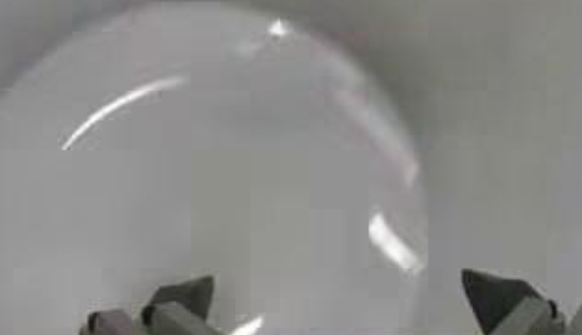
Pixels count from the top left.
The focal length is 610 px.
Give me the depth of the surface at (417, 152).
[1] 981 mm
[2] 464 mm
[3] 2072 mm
2
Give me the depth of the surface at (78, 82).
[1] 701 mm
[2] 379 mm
2
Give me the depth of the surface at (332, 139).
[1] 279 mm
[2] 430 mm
2
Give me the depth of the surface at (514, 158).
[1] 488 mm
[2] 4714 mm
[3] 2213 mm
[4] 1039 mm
1
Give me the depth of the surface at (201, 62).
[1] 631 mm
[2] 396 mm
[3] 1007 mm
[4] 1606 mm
2
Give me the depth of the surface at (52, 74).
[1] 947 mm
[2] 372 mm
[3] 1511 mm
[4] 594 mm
2
